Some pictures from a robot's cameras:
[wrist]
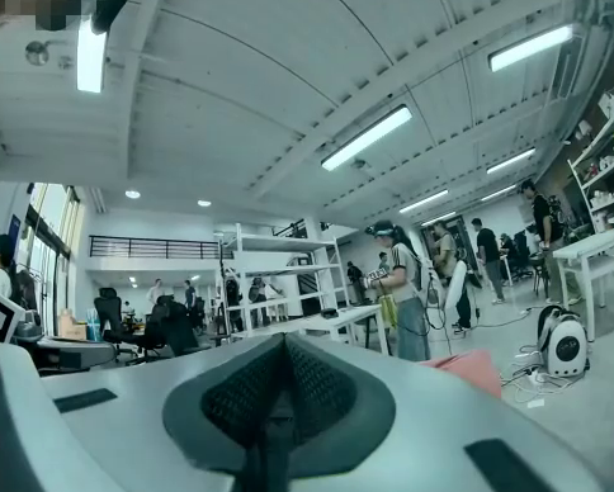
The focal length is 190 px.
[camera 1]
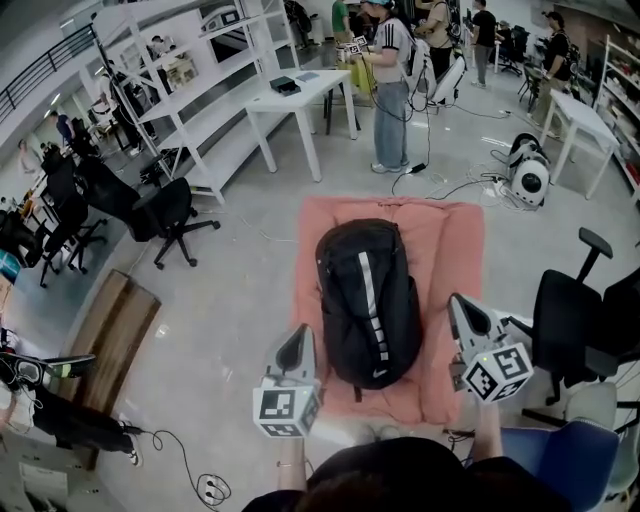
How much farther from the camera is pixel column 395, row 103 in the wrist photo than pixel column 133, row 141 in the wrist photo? Taking pixel column 133, row 141 in the wrist photo as the reference, pixel column 395, row 103 in the wrist photo is farther away by 0.39 meters.
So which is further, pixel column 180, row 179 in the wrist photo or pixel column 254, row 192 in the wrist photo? Of pixel column 180, row 179 in the wrist photo and pixel column 254, row 192 in the wrist photo, the one sitting further away is pixel column 254, row 192 in the wrist photo.
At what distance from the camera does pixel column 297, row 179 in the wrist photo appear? Pixel column 297, row 179 in the wrist photo has a depth from the camera of 3.22 meters.
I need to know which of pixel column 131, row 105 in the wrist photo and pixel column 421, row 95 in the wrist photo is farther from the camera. As for pixel column 131, row 105 in the wrist photo and pixel column 421, row 95 in the wrist photo, the farther away is pixel column 421, row 95 in the wrist photo.
